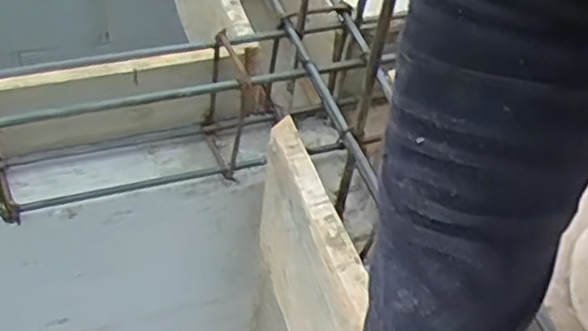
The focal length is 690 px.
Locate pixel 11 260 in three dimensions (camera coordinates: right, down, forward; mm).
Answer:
(-258, 87, 619)

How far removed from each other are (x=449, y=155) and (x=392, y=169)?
0.089 feet

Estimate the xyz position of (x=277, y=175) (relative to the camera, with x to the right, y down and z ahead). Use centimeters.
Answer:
(-1.4, 0.9, 59.7)

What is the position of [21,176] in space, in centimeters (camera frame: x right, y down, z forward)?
(-24.7, 1.0, 61.7)

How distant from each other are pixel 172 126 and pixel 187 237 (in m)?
0.112

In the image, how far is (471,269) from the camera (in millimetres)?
258

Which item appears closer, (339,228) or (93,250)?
(339,228)

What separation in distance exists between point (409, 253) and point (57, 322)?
0.548 metres

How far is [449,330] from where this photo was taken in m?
0.257

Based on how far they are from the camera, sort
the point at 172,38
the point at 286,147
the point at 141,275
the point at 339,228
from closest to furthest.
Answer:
1. the point at 339,228
2. the point at 286,147
3. the point at 141,275
4. the point at 172,38

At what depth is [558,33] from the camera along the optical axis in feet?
0.828

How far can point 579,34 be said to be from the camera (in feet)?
0.843

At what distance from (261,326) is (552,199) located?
0.606 m

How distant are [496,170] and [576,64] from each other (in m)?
0.049

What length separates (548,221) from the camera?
0.273m

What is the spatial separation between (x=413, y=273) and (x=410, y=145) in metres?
0.049

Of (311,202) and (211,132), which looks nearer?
(311,202)

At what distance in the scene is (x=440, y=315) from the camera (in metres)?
0.258

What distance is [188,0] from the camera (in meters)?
0.923

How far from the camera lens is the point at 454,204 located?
10.31 inches

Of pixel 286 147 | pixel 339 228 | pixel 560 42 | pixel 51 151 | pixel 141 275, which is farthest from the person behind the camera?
pixel 141 275

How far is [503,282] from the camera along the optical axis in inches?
10.41
